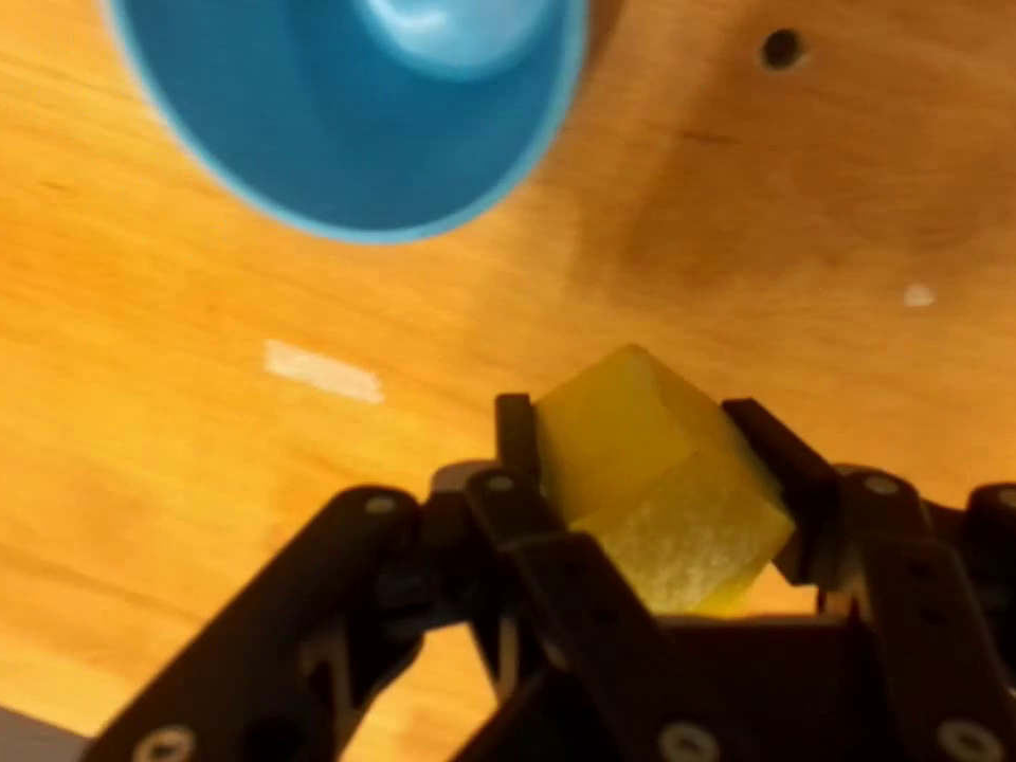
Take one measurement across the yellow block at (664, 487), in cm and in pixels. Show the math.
True size ≈ 5.3 cm
Endpoints: (563, 383), (754, 580)
Size in the image = √((754 - 563)² + (580 - 383)²) = 274 px
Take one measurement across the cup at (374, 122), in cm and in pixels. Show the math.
True size ≈ 7.3 cm
Endpoints: (167, 122), (562, 122)
Size in the image = 562 - 167 = 395 px
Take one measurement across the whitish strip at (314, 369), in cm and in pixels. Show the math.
True size ≈ 4.4 cm
Endpoints: (262, 353), (383, 392)
Size in the image = √((383 - 262)² + (392 - 353)²) = 127 px
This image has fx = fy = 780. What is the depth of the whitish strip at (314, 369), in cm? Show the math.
Depth = focal length × true size / size in the image = 780 × 4.4 / 127 = 27.0 cm
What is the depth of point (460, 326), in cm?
24.8
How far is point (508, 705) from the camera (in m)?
0.084
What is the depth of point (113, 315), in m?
0.276
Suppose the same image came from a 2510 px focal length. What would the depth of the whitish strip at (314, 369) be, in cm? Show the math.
Depth = focal length × true size / size in the image = 2510 × 4.4 / 127 = 87.0 cm
